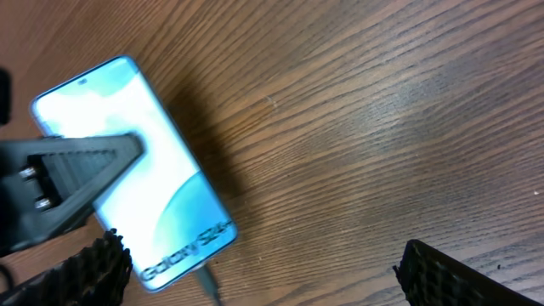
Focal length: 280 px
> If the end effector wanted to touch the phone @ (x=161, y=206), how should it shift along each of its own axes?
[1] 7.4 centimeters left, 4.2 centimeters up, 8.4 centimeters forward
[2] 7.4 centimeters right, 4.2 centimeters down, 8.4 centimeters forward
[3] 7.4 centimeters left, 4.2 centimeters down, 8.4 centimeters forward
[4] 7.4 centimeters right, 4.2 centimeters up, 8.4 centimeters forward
[3]
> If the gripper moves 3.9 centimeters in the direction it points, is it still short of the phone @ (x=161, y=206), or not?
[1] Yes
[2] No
[1]
